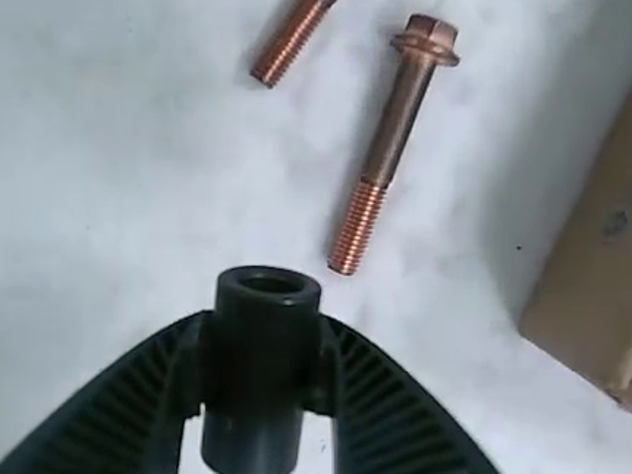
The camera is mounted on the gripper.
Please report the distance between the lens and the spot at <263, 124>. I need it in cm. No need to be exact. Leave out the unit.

19

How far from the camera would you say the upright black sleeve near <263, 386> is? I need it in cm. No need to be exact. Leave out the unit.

12

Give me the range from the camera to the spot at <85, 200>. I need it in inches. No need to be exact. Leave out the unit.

7

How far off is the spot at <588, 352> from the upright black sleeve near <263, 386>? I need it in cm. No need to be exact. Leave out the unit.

9

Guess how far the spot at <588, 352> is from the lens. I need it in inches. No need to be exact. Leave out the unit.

6

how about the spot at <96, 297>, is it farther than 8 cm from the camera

yes

